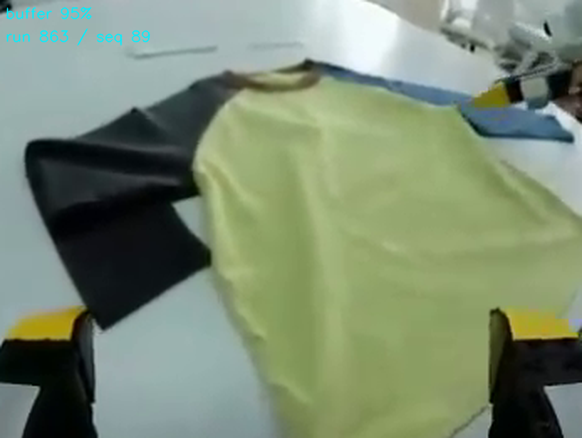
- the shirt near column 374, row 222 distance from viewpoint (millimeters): 274
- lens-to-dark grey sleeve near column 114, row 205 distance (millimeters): 246
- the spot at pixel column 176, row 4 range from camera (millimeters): 702
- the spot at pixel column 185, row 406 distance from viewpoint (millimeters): 163
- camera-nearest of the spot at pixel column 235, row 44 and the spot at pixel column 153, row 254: spot at pixel column 153, row 254
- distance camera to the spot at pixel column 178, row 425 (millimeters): 155
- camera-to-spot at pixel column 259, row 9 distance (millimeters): 717
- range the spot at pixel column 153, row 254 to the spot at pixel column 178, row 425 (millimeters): 117
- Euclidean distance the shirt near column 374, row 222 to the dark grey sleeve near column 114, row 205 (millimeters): 200
